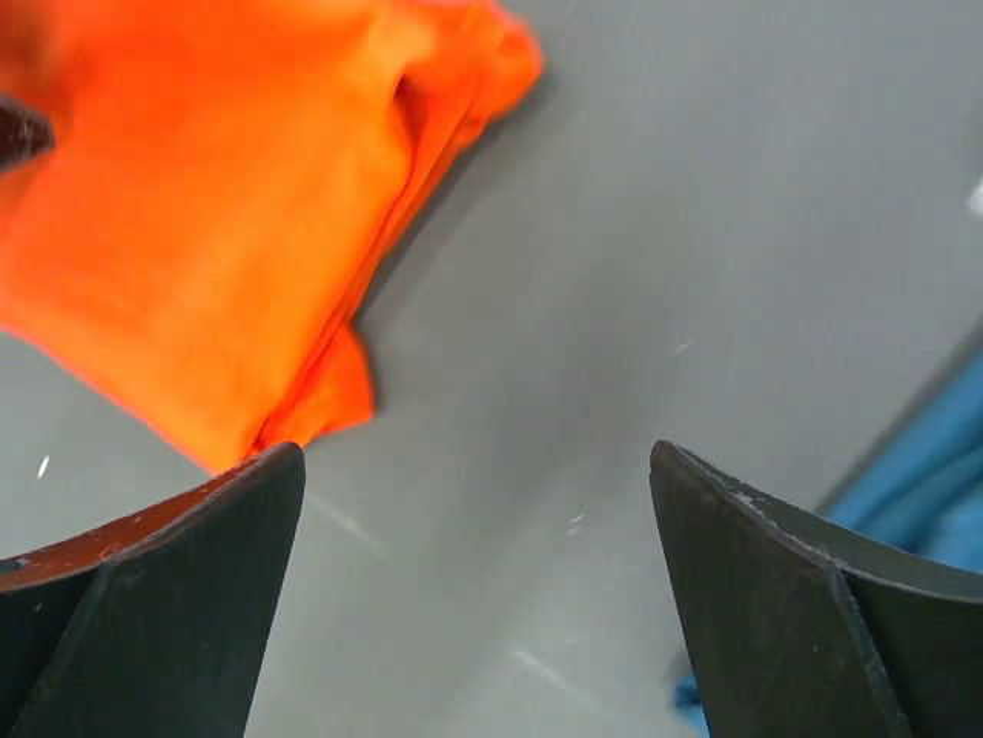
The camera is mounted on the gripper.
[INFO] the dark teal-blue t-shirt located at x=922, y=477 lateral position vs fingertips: Right: 166 mm
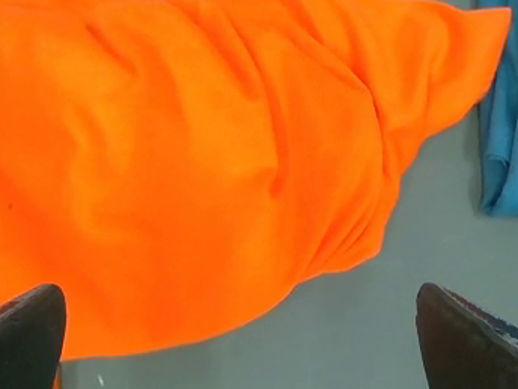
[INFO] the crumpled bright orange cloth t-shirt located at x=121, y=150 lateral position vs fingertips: Left: 59 mm
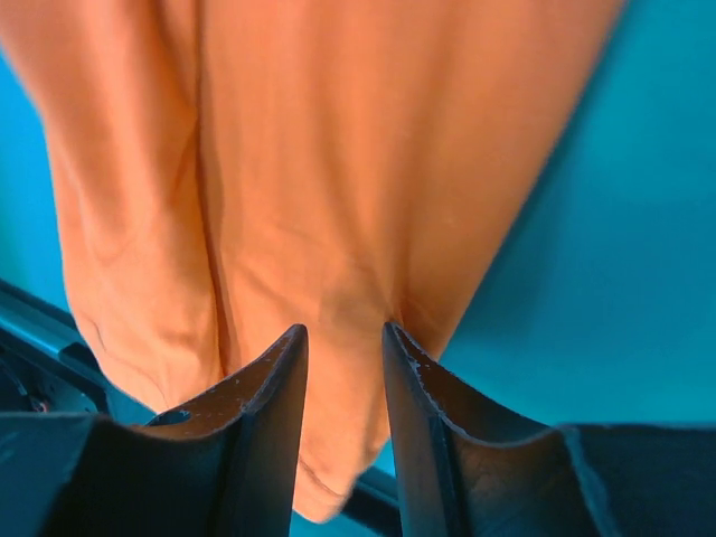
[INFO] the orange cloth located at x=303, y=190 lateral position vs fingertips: Left: 13 mm
